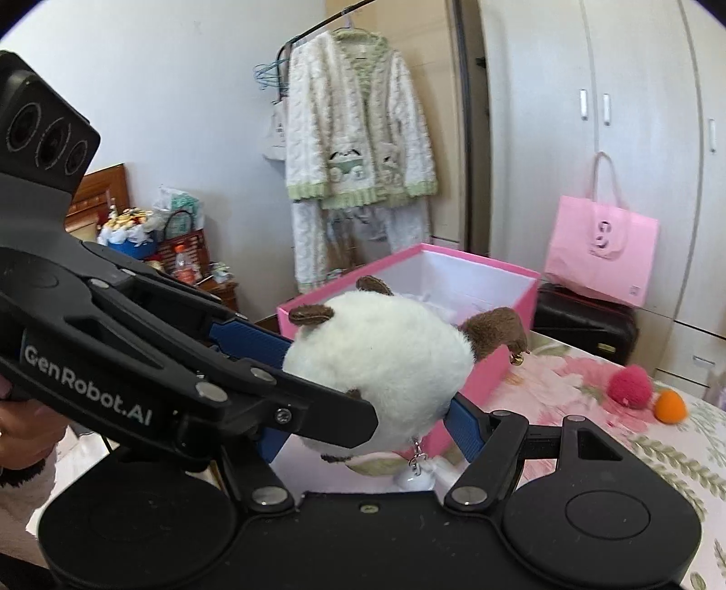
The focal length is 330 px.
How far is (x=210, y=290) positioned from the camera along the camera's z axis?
1.12 meters

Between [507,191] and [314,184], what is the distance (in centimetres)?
61.8

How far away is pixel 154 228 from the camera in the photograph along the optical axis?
3.483ft

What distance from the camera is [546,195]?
902 mm

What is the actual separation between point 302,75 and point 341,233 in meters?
0.91

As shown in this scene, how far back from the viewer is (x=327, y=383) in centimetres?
11.4

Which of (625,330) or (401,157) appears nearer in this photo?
(625,330)

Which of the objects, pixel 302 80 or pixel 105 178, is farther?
pixel 105 178

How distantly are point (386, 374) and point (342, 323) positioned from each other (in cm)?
2.3

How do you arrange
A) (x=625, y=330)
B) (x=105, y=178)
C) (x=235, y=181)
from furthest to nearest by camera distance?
(x=235, y=181) > (x=105, y=178) > (x=625, y=330)

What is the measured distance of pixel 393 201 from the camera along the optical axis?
115.6 cm

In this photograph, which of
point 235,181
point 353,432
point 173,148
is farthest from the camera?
point 235,181

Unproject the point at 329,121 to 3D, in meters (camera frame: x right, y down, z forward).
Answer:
(-0.121, -0.625, 0.912)

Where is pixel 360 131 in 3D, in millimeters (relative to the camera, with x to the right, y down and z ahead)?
(-26, -618, 967)

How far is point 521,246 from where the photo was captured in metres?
1.03

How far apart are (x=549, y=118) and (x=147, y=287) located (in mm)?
1100

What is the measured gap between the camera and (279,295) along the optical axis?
173.9 centimetres

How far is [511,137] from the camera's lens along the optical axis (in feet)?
2.92

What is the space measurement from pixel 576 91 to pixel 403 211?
816 millimetres

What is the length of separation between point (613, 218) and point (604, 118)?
30.7 cm

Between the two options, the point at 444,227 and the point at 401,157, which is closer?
the point at 401,157

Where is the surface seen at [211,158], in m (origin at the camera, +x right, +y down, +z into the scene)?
(-0.693, -0.728, 1.256)

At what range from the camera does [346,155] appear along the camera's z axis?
978mm
